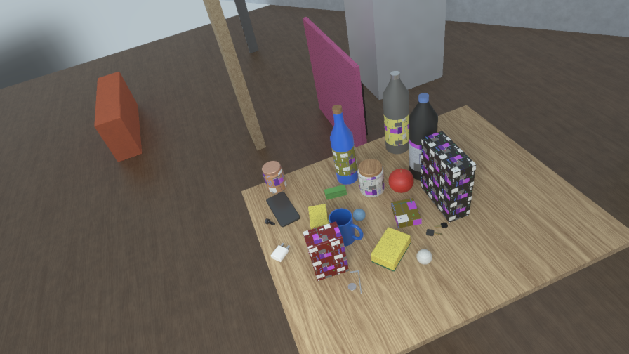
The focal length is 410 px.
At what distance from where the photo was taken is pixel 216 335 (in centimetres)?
208.6

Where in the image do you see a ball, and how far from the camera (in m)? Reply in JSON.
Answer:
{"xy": [424, 256], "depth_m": 1.126}

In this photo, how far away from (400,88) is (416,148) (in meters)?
0.207

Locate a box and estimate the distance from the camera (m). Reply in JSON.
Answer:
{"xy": [447, 175], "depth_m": 1.142}

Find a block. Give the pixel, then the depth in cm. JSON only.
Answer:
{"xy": [335, 192], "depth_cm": 138.0}

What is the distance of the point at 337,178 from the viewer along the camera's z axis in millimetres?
1455

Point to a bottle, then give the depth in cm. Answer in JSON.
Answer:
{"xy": [343, 149], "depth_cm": 132.4}

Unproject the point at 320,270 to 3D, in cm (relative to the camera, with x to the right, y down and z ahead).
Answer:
(1.7, 26.3, 114.2)

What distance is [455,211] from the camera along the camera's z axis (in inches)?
47.91

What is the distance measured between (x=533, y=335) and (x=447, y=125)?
1056mm

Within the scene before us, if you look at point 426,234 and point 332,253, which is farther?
point 426,234

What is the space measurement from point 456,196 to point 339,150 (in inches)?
15.39

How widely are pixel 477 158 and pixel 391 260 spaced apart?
0.545 metres

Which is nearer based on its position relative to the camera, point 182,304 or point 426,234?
point 426,234

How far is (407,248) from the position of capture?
1196mm

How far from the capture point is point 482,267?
1.117m

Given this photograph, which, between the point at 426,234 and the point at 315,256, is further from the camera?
the point at 426,234

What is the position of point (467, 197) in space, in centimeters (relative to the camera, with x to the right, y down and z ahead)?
(44.9, 6.1, 119.2)

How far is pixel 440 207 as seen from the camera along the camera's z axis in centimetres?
126.6

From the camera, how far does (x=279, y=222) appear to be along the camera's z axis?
53.08 inches

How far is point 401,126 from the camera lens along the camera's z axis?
1419 millimetres
